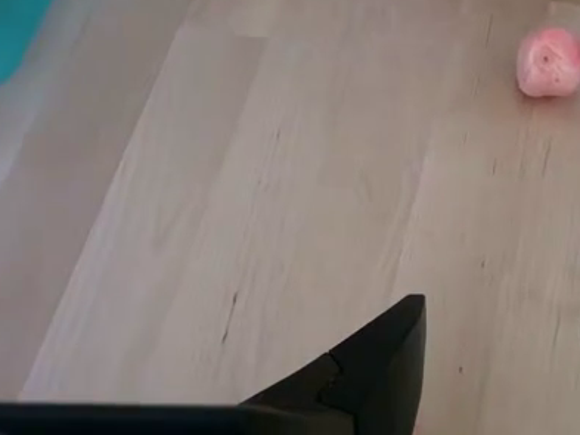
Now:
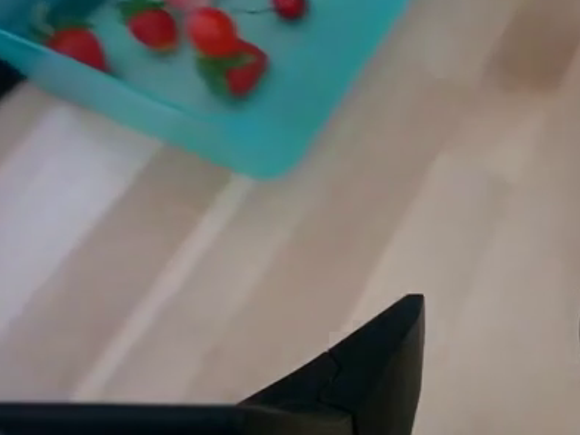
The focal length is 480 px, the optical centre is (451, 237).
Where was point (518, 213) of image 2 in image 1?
[270, 68]
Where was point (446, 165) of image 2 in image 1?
[188, 37]
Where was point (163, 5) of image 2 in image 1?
out of view
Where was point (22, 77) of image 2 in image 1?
out of view
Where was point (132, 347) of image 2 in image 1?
out of view
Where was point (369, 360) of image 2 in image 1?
on the gripper
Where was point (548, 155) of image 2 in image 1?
[297, 5]
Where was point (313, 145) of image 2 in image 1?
[37, 43]
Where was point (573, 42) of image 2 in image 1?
out of view
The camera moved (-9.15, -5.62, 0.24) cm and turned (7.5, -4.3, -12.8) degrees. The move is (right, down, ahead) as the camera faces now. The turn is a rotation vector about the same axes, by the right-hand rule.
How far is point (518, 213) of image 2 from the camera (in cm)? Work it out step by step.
Same point in image 1: (270, 68)
Lens distortion: small
Without the rotation = (270, 68) rotated by (-7.5, 4.3, 12.8) degrees = (348, 109)
Parallax in x = 348 - 518 = -170 px
Pixels from centre = 348 - 451 = -103 px
Depth = (focal length · move right - pixels from centre · move ahead) / parallax = (480 · (-9.15) - (-103) · 0.24) / (-170) = (-4392 - (-24.72)) / (-170) = -4367.28 / (-170) = 25.7 cm
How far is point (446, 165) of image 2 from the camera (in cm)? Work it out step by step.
Same point in image 1: (188, 37)
Lens distortion: small
Without the rotation = (188, 37) rotated by (-7.5, 4.3, 12.8) degrees = (284, 68)
Parallax in x = 284 - 446 = -162 px
Pixels from centre = 284 - 451 = -167 px
Depth = (focal length · move right - pixels from centre · move ahead) / parallax = (480 · (-9.15) - (-167) · 0.24) / (-162) = (-4392 - (-40.08)) / (-162) = -4351.92 / (-162) = 26.9 cm
